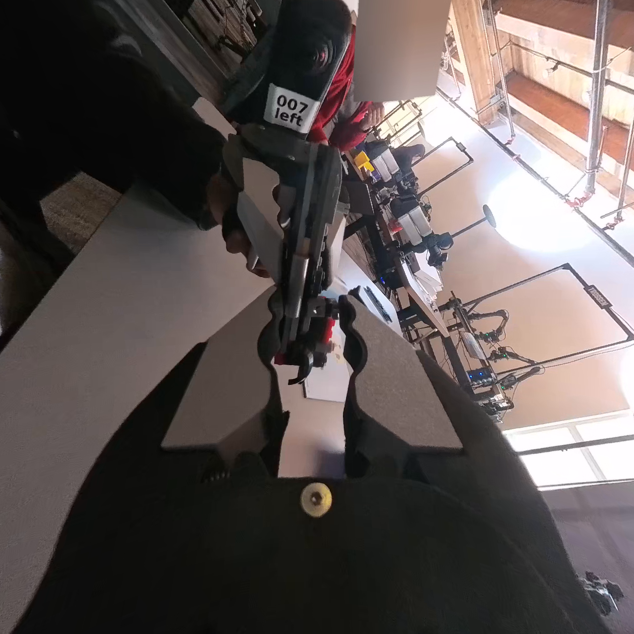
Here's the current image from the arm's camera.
Operator: Could you estimate how far the spot at (540,162) is from the camera?
Robot: The spot at (540,162) sits about 14.0 feet away.
Operator: Could you estimate how far the spot at (473,281) is from the camera?
Robot: The spot at (473,281) sits about 13.7 feet away.
Operator: Could you estimate how far the spot at (37,80) is from the camera?
Robot: The spot at (37,80) sits about 0.7 feet away.
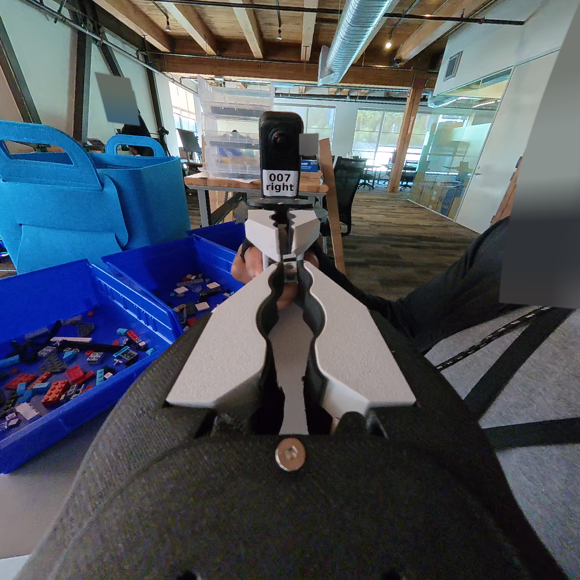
Operator: Could you estimate how far the spot at (225,417) is from the camera?
Robot: The spot at (225,417) sits about 0.2 feet away.
Operator: Could you estimate how far the spot at (5,62) is from the camera?
Robot: The spot at (5,62) sits about 10.6 feet away.
Operator: Could you estimate how far the spot at (383,246) is from the camera?
Robot: The spot at (383,246) sits about 11.1 feet away.
